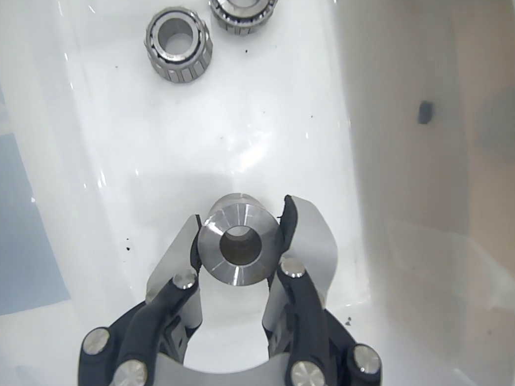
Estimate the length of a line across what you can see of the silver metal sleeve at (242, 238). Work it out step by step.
True size ≈ 4.0 cm
Edge pixels: (221, 281), (260, 203)
Size in the image = √((260 - 221)² + (281 - 203)²) = 87 px
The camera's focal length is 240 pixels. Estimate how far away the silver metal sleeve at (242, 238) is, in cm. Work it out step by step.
Distance = focal length × true size / size in the image = 240 × 4.0 / 87 = 11.0 cm
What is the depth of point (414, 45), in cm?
9.5
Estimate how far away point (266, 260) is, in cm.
10.7
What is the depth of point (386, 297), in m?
0.16
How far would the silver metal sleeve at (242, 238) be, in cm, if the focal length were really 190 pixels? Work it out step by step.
Distance = focal length × true size / size in the image = 190 × 4.0 / 87 = 8.7 cm
